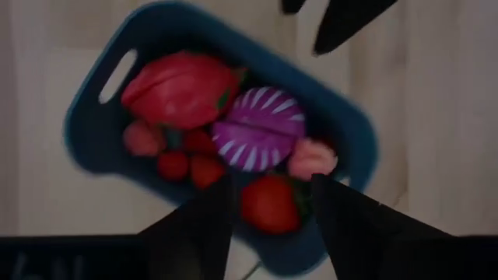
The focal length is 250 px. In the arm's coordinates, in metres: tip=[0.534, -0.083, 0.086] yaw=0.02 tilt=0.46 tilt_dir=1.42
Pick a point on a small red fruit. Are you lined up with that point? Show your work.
Small red fruit: at (172, 160)
Where the gripper would land: (259, 180)
Error right in the picture: about -0.058 m
Error up in the picture: about 0.013 m
Picture right, in the arm's axes = (cos(yaw), sin(yaw)) = (cos(0.02), sin(0.02)) = (1.000, 0.020)
Picture up, in the arm's axes = (-sin(yaw), cos(yaw)) = (-0.020, 1.000)
Move = error right * picture right + error up * picture up = -0.058 * (1.000, 0.020) + 0.013 * (-0.020, 1.000) = (-0.058, 0.012) m
New position = tip + move = (0.534, -0.083) + (-0.058, 0.012) = (0.476, -0.071) m
Length of the move = sqrt((-0.058)^2 + 0.012^2) = 0.059 m
Lined up (within 0.02 m)? 0.059 >= 0.02, so no
